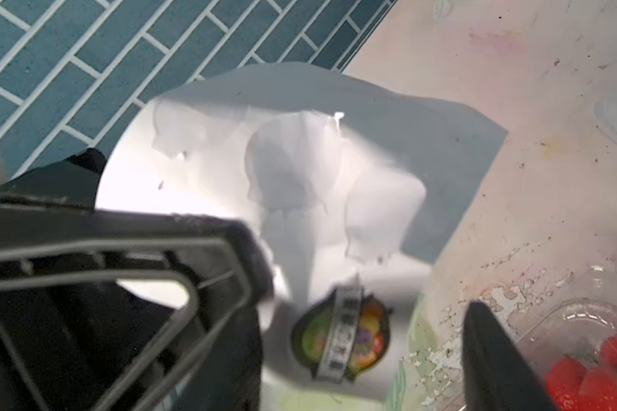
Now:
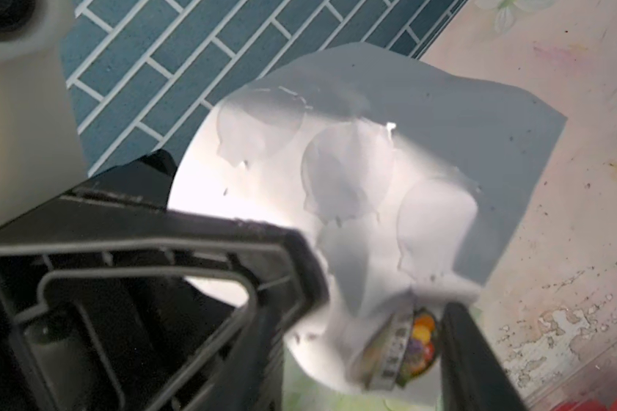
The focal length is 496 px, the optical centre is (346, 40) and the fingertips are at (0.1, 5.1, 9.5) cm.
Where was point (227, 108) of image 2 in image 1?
[164, 102]
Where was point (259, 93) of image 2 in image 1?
[197, 89]
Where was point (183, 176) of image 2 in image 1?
[111, 170]
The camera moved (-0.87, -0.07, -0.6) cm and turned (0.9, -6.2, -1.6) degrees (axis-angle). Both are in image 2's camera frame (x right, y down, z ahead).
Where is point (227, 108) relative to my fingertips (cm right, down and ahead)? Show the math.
Match in image 1: (164, 102)
Lens distortion: small
With the camera's turn undone = (164, 102) rotated by (-0.9, 6.2, 1.6) degrees = (221, 104)
Parallax in x = 221 - 227 = -6 px, too small to triangulate
Depth: about 10.8 cm
Right of the camera = (x - centre x) * depth / focal length = (227 - 346) * 10.8 / 496 = -2.6 cm
Down from the camera = (y - centre y) * depth / focal length = (108 - 40) * 10.8 / 496 = 1.5 cm
Offset = (right, down, depth) - fingertips = (-2.6, 1.5, 10.8) - (0.1, 5.1, 9.5) = (-2.7, -3.6, 1.3) cm
Is that point where the fingertips would close? no
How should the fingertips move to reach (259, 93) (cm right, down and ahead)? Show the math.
Match in image 1: (197, 89)
Lens distortion: small
With the camera's turn undone = (197, 89) rotated by (-0.9, 6.2, 1.6) degrees = (252, 92)
Parallax in x = 252 - 259 = -7 px, too small to triangulate
Depth: about 11.1 cm
Right of the camera = (x - centre x) * depth / focal length = (259 - 346) * 11.1 / 496 = -1.9 cm
Down from the camera = (y - centre y) * depth / focal length = (93 - 40) * 11.1 / 496 = 1.2 cm
Offset = (right, down, depth) - fingertips = (-1.9, 1.2, 11.1) - (0.1, 5.1, 9.5) = (-2.0, -3.9, 1.6) cm
Is that point where the fingertips would close? no
